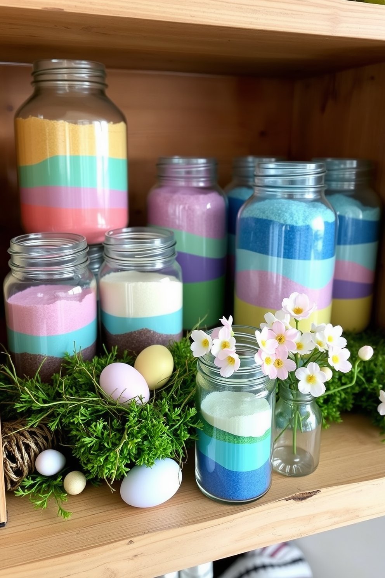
Depth of the pink egg near 123,383 from the viewer? Answer: Looks like 0.663 m.
The white egg near 151,484 is how far from the camera? Answer: Its depth is about 0.639 m.
Which of the jar with purple sand layer near 71,152 and the jar with blue sand layer near 235,426 is at the front, depth-wise? Answer: The jar with blue sand layer, it seems.
Okay, point 71,295 versus point 332,77: which one's closer to the camera? Answer: Looks like point 71,295.
Distance of the glass flower vase from the lens? Answer: Depth: 0.705 m.
What's the length of the vector from the jar with purple sand layer near 71,152 to the white egg near 151,484? Answer: Estimated: 0.309 m.
Compute the depth of point 89,11 in camera coordinates. Answer: It's about 0.629 m away.
